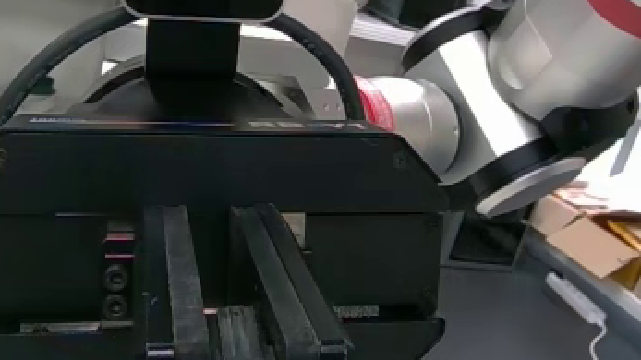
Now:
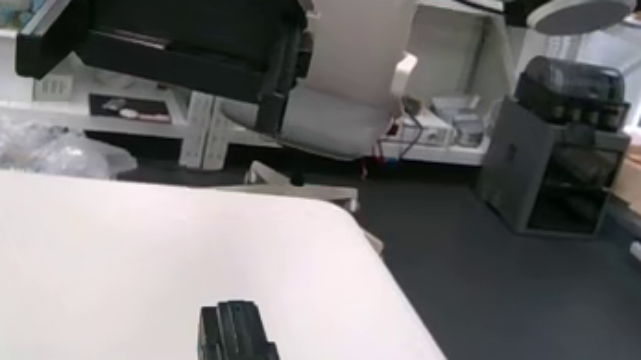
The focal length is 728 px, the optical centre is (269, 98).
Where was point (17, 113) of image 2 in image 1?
out of view
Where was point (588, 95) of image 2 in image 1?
hidden
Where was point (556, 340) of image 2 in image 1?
out of view
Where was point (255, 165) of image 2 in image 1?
hidden
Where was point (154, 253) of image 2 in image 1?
hidden
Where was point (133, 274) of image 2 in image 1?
out of view
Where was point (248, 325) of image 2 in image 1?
on the gripper
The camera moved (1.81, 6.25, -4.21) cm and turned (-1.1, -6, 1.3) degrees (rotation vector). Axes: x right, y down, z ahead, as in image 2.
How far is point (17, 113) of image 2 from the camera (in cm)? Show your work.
In image 1: out of view, so can't triangulate
Estimated depth ≈ 277.4 cm
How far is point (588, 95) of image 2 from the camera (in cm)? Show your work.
In image 1: hidden, so can't triangulate
Estimated depth ≈ 297.2 cm
